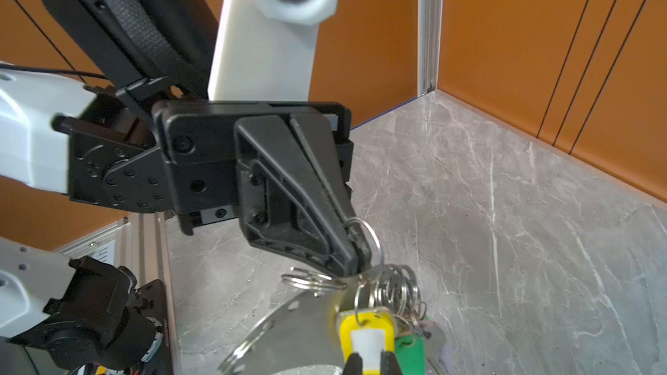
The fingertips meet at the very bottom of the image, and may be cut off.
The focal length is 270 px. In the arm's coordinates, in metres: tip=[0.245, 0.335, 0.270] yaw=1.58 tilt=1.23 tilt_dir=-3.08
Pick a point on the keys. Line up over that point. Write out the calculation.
Keys: pixel (410, 353)
Where the gripper would land: (367, 367)
Offset right in the image ≈ 0.016 m
Offset up in the image ≈ 0.009 m
Image right, in the arm's axes = (cos(yaw), sin(yaw)) = (cos(1.58), sin(1.58)) = (-0.009, 1.000)
Image up, in the arm's axes = (-sin(yaw), cos(yaw)) = (-1.000, -0.009)
Move = offset right * image right + offset up * image up = 0.016 * (-0.009, 1.000) + 0.009 * (-1.000, -0.009) = (-0.009, 0.016) m
Target = tip + move = (0.245, 0.335) + (-0.009, 0.016) = (0.236, 0.351) m
Distance to move = sqrt((-0.009)^2 + 0.016^2) = 0.018 m
Lined up before the move (within 0.02 m)? 0.018 < 0.02, so yes
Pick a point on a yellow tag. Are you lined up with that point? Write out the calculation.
Yellow tag: pixel (367, 326)
Where the gripper would land: (367, 367)
Offset right in the image ≈ 0.001 m
Offset up in the image ≈ 0.011 m
Image right, in the arm's axes = (cos(yaw), sin(yaw)) = (cos(1.58), sin(1.58)) = (-0.009, 1.000)
Image up, in the arm's axes = (-sin(yaw), cos(yaw)) = (-1.000, -0.009)
Move = offset right * image right + offset up * image up = 0.001 * (-0.009, 1.000) + 0.011 * (-1.000, -0.009) = (-0.011, 0.001) m
Target = tip + move = (0.245, 0.335) + (-0.011, 0.001) = (0.234, 0.336) m
Distance to move = sqrt((-0.011)^2 + 0.001^2) = 0.011 m
Lined up (within 0.02 m)? 0.011 < 0.02, so yes
